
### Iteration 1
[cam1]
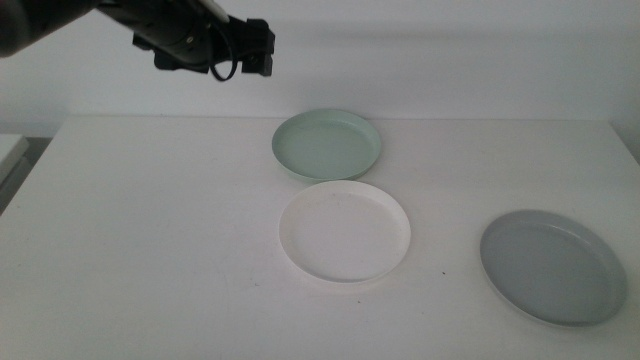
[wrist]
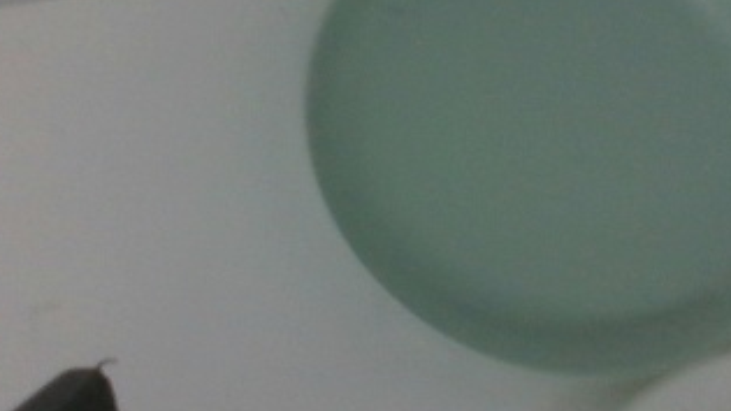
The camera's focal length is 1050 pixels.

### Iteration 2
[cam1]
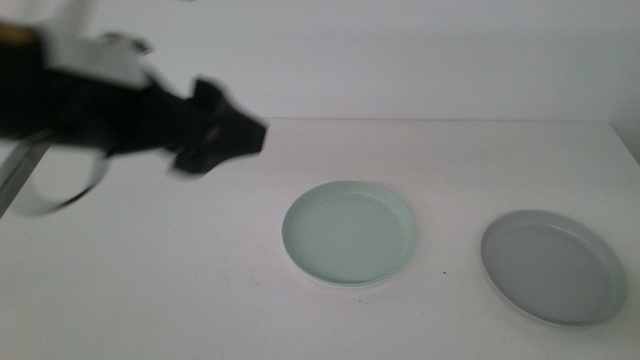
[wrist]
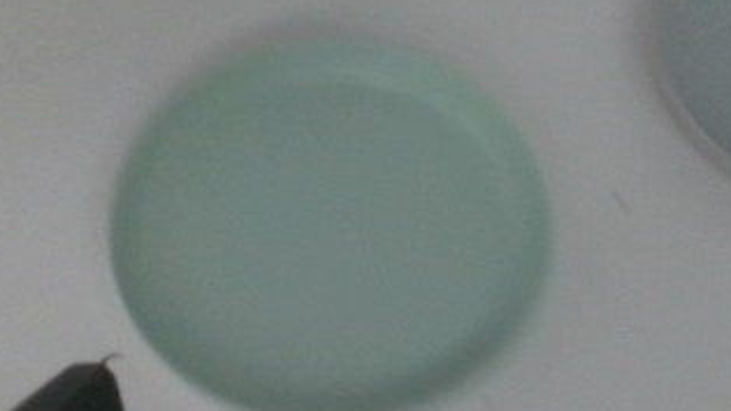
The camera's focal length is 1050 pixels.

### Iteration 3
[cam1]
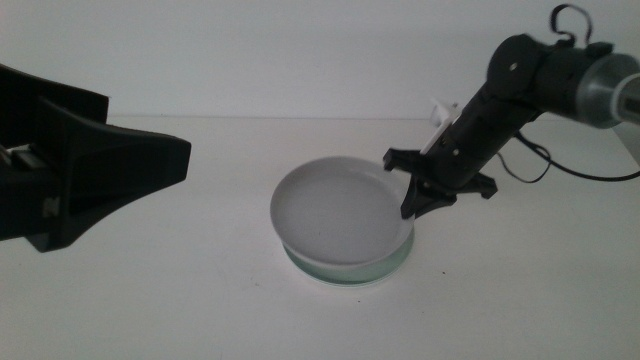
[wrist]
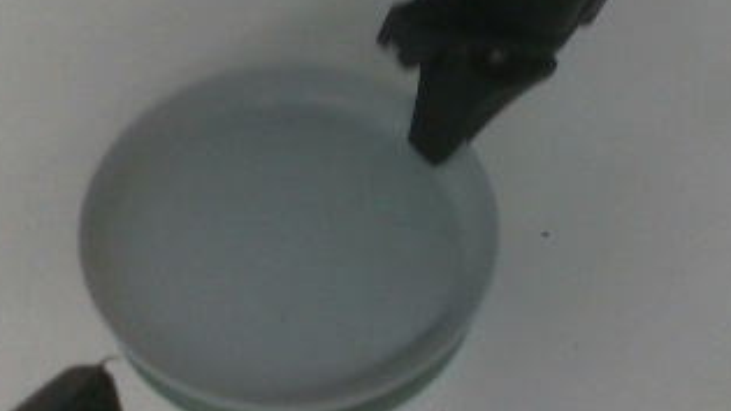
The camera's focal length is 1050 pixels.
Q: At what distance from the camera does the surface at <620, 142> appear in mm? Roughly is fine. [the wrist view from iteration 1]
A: The camera is separated from the surface at <620, 142> by 413 millimeters.
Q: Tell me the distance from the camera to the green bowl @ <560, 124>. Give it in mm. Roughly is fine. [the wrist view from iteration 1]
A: In camera coordinates, the green bowl @ <560, 124> has a depth of 415 millimeters.
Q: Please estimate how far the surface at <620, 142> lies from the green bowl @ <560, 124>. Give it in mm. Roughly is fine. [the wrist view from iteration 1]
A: The vector from the surface at <620, 142> to the green bowl @ <560, 124> has a length of 25 millimeters.
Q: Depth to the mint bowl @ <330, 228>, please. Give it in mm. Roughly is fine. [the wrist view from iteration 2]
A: The mint bowl @ <330, 228> lies at roughly 481 millimeters from the camera.
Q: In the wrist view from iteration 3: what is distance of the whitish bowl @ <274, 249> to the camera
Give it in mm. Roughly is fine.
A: Seen from the camera, the whitish bowl @ <274, 249> lies at a depth of 516 millimeters.
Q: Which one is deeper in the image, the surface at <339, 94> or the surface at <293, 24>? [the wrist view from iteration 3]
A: Of the surface at <293, 24> and the surface at <339, 94>, the one with the larger depth is the surface at <293, 24>.
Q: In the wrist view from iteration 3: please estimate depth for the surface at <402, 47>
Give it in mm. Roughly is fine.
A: The distance from the camera to the surface at <402, 47> is 438 millimeters.
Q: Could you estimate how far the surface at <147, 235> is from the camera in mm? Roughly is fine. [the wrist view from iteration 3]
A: The surface at <147, 235> is at a depth of 518 millimeters.
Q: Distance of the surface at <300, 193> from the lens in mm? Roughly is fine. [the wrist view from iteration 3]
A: The surface at <300, 193> has a depth from the camera of 535 millimeters.
